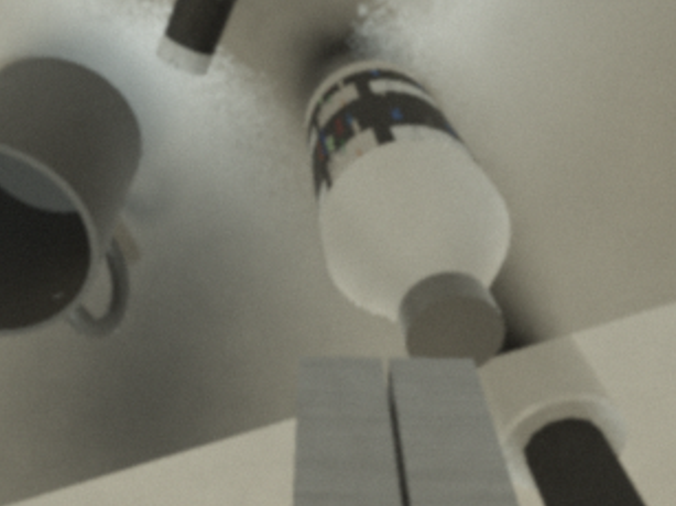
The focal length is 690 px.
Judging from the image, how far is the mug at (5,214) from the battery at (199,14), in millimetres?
about 147 millimetres
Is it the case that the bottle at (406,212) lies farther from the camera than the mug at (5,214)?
no
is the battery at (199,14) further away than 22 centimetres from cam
yes
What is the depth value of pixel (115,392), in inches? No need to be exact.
about 17 inches
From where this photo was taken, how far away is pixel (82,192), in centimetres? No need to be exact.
about 26 centimetres
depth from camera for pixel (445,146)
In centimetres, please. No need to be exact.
about 25 centimetres
